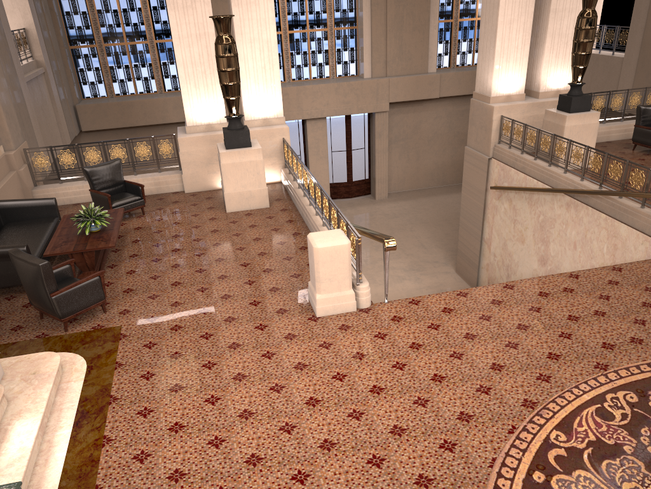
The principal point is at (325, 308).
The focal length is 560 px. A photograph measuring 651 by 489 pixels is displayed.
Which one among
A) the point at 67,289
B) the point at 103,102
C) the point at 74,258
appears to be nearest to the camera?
the point at 67,289

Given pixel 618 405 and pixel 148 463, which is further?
pixel 618 405

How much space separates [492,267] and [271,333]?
7303mm

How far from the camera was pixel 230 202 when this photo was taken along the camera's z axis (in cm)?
896

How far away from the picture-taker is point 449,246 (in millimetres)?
14765

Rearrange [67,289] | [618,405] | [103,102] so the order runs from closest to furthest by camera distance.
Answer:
[618,405] → [67,289] → [103,102]

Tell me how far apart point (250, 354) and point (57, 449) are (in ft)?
6.03

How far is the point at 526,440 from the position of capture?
4240 millimetres

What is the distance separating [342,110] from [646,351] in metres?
13.2

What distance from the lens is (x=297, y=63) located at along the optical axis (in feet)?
54.5

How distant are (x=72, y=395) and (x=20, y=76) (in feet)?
28.5

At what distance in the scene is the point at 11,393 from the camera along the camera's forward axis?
15.8ft

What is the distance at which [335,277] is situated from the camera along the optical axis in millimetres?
5838

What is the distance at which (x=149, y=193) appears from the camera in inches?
396

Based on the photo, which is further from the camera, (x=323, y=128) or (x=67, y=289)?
(x=323, y=128)

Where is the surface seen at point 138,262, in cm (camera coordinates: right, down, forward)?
(-250, -63, 749)

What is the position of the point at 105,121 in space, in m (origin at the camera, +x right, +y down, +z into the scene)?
(-6.03, -5.13, 15.33)

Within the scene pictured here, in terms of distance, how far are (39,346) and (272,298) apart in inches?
97.4

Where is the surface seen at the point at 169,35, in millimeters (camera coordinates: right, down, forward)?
(-4320, -7560, 15503)

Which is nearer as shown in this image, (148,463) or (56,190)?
(148,463)

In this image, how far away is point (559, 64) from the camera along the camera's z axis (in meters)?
10.8

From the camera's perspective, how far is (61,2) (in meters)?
14.6

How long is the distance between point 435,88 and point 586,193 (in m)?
10.1
